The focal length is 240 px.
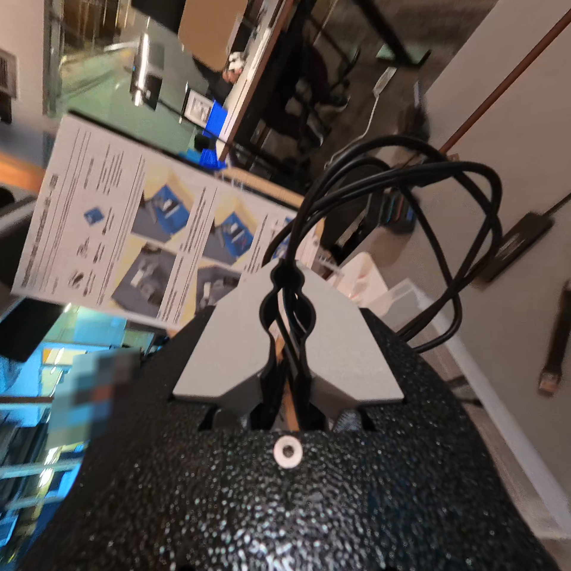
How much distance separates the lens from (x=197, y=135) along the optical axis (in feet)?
8.37

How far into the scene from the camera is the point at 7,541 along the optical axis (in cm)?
398.0

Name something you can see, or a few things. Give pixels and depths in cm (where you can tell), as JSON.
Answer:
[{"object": "clear plastic box", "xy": [411, 296]}, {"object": "flat black hub", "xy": [513, 247], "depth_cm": 34.6}, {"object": "instruction sheet", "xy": [129, 225], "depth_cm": 40.1}, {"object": "tabletop", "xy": [531, 129], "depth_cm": 37.0}]

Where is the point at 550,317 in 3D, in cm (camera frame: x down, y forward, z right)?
(4.1, 30.7, 33.9)

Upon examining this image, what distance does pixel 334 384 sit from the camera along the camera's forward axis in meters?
0.07

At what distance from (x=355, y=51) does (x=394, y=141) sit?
2860mm

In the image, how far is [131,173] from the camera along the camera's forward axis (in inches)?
15.35

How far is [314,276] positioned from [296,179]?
2.12 meters

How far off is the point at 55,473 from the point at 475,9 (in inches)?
304.48

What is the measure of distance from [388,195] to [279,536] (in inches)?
21.87

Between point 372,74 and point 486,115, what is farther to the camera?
point 372,74

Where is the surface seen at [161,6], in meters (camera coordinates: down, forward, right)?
(-1.170, 1.005, -0.521)

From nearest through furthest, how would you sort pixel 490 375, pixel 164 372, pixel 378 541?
pixel 378 541 → pixel 164 372 → pixel 490 375

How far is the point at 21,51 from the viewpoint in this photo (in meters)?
2.42

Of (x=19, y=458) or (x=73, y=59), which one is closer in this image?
(x=73, y=59)

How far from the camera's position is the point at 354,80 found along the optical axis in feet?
6.74

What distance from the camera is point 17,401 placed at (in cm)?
404.2

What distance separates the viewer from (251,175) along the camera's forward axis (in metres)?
0.44
